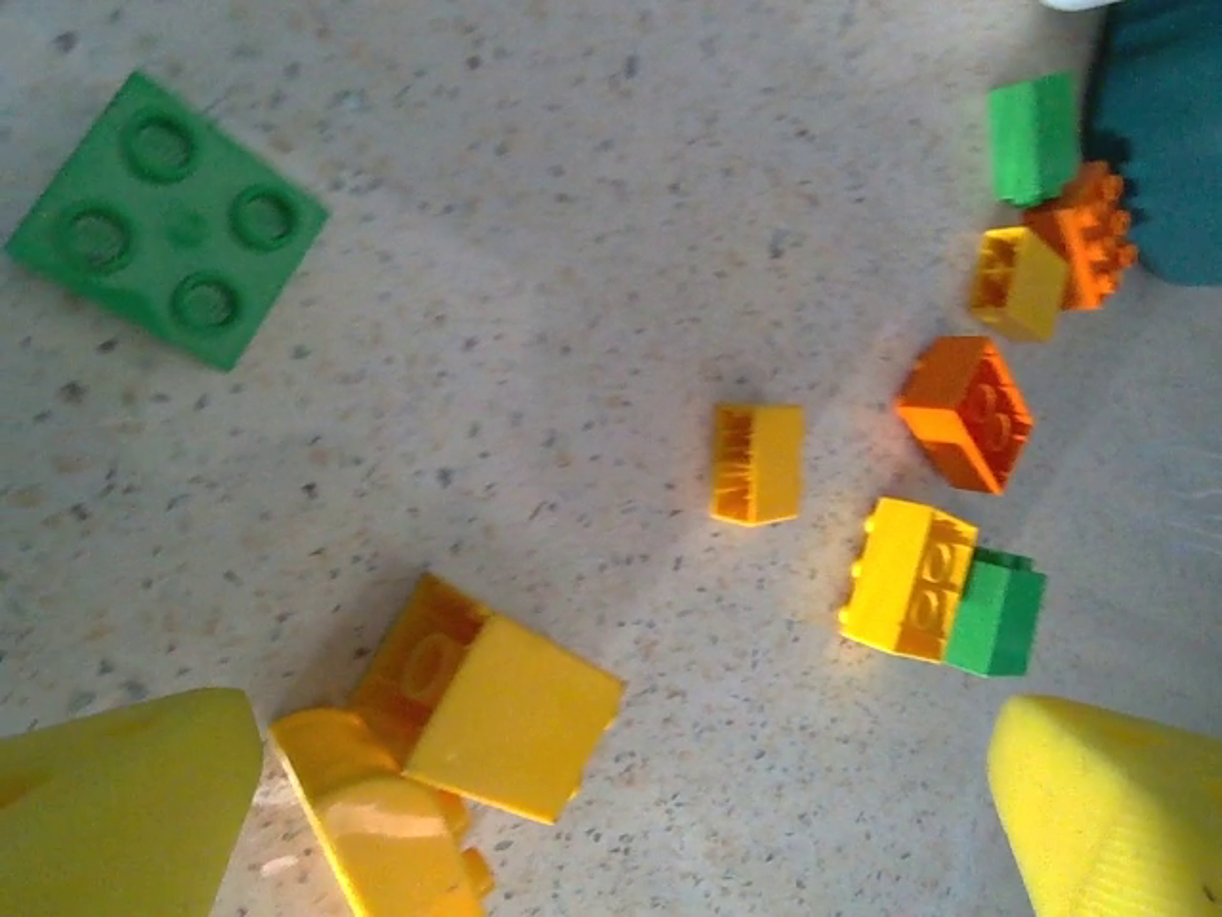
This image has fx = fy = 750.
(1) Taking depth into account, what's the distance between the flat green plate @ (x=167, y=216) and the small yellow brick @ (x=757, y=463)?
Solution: 5 inches
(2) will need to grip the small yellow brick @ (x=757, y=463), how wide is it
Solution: 1 inch
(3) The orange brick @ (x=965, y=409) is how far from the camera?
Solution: 9 inches
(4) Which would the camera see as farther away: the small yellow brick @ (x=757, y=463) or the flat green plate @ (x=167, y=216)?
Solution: The small yellow brick
